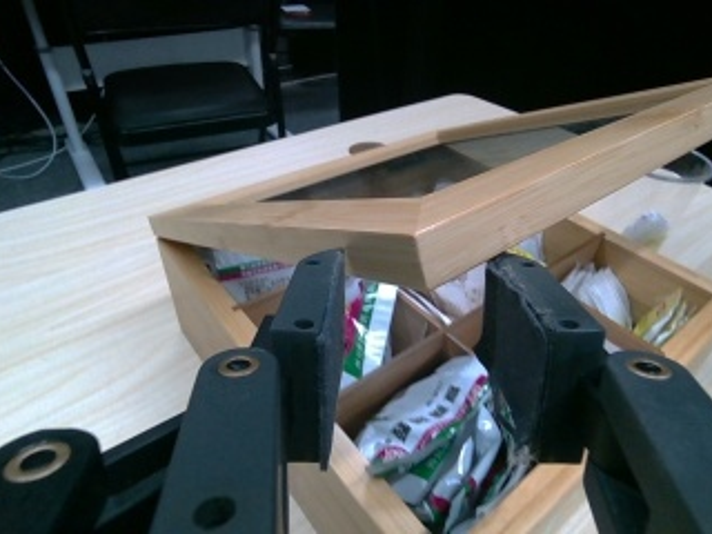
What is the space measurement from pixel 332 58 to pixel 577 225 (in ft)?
8.586

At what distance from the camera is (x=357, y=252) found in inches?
4.20

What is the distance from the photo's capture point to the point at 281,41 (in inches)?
98.28

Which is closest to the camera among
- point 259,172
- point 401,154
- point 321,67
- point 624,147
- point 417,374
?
point 624,147

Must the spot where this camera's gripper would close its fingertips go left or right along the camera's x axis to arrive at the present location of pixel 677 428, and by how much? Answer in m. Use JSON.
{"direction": "right", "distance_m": 0.023}

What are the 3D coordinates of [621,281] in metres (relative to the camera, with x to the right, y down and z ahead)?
(0.162, 0.009, 0.286)

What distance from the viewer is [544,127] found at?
28.1 centimetres

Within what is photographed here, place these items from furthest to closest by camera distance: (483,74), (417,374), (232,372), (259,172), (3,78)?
(3,78)
(483,74)
(259,172)
(417,374)
(232,372)

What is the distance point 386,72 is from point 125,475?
1.771 m

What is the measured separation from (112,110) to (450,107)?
911 mm

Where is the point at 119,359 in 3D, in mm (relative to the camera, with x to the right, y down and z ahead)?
(-145, 57, 302)

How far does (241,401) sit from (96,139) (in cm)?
214.9

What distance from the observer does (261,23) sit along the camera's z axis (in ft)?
3.792

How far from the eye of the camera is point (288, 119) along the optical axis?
2219 mm

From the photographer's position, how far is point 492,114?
651 millimetres

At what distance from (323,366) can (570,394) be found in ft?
0.125

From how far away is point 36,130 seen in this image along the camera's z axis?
1.925 metres

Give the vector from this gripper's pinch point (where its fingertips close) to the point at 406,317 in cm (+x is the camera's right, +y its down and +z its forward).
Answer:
(1.1, 1.7, 12.5)

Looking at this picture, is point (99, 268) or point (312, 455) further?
point (99, 268)

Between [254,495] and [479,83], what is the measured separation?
1.573 metres

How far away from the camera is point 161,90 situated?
1.258 m

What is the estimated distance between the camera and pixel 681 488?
46 millimetres

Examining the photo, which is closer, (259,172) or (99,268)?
(99,268)

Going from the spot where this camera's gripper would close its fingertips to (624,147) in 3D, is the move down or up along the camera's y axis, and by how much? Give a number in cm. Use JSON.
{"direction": "up", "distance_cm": 4.3}

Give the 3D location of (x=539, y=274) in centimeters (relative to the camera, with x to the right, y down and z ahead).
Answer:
(3.4, 0.1, 8.8)

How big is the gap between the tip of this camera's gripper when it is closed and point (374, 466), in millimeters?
81
